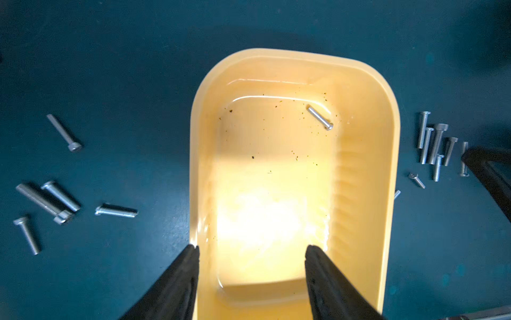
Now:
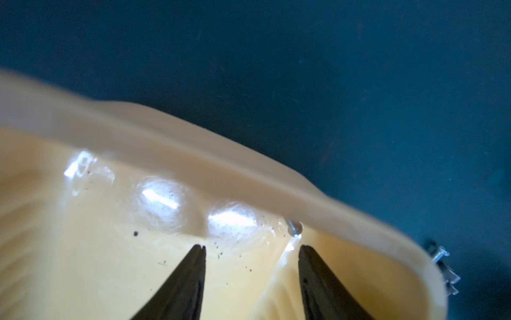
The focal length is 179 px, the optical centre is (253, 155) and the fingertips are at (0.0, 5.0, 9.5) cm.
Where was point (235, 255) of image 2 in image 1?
[304, 156]
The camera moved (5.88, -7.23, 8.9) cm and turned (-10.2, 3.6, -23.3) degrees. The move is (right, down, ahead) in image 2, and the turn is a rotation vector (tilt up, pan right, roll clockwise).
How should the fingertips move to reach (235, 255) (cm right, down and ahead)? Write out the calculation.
Same point in image 1: (304, 156)
Lens distortion: small
Corrected for the turn = (304, 156) rotated by (10.2, -3.6, 23.3) degrees = (294, 143)
Shift in y = 143 - 255 = -112 px
Pixels from centre = 143 - 155 = -12 px
Depth = (focal length · move down - pixels from centre · move ahead) / shift = (179 · (-7.23) - (-12) · 8.9) / (-112) = (-1294.17 - (-106.8)) / (-112) = -1187.37 / (-112) = 10.6 cm
Right of the camera ≈ -1.1 cm
Down from the camera ≈ 5.6 cm
Offset = (right, down, depth) - fingertips = (-1.1, 5.6, 10.6) - (0.0, 5.0, 9.5) = (-1.1, 0.6, 1.1) cm
Would closing now pinch that exact spot? maybe
